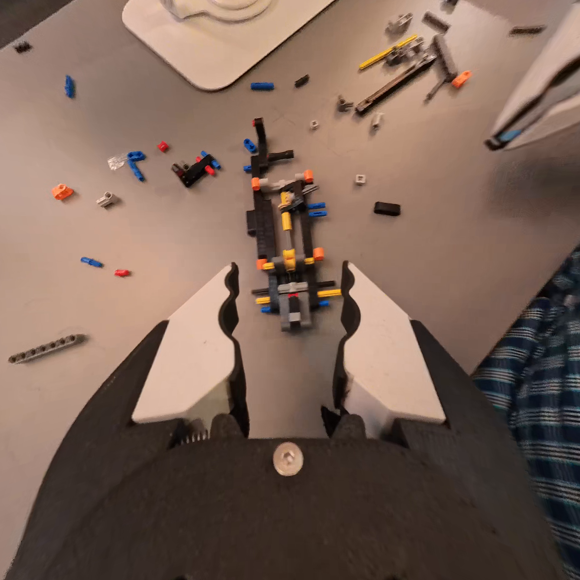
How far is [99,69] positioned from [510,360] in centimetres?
48.9

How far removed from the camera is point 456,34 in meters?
0.264

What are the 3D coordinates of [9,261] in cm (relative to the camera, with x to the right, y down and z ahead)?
(-25.5, -2.6, 22.1)

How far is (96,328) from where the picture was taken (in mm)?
208

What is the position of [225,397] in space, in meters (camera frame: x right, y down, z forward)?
(-0.018, 0.031, 0.070)

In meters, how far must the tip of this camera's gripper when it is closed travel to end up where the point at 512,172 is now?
0.244

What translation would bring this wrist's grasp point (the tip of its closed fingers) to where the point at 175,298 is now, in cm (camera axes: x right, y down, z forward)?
(-10.0, 2.2, 6.1)

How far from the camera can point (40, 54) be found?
0.269m

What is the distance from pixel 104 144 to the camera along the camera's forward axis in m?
0.245

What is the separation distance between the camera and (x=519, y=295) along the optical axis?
207 mm

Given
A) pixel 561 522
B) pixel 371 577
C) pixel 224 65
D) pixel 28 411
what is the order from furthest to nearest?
pixel 224 65 → pixel 28 411 → pixel 561 522 → pixel 371 577

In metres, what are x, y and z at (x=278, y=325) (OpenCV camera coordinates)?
(-0.009, 0.030, 0.206)

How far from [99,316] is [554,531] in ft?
1.163

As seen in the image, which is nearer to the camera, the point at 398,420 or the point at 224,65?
the point at 398,420

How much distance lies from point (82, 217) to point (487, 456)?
315 mm

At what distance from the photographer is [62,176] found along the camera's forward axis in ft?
0.782

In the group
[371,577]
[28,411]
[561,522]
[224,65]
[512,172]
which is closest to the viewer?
[371,577]

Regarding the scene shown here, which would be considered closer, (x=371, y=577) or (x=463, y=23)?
(x=371, y=577)

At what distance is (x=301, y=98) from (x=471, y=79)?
0.579 ft

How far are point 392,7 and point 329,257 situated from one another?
1.000 ft

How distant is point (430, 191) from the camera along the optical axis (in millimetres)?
228

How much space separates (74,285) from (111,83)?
0.723ft

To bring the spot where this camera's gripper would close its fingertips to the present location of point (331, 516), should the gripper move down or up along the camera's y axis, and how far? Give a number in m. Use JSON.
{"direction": "down", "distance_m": 0.054}

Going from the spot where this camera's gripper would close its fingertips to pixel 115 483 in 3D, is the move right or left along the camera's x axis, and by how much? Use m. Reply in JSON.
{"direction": "left", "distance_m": 0.035}

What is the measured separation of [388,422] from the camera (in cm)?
6.1

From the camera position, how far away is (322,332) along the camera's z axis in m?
0.205
